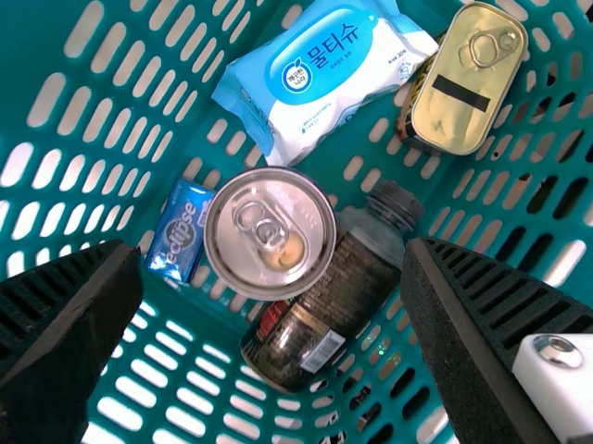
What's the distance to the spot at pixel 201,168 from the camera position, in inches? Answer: around 11.4 inches
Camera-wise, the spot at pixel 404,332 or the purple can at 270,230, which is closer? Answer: the purple can at 270,230
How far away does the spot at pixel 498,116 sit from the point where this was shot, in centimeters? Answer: around 27.3 centimeters
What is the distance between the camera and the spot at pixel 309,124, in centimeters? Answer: around 24.3 centimeters
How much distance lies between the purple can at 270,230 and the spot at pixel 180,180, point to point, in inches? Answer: around 5.9 inches
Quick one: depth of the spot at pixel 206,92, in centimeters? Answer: around 26.6 centimeters
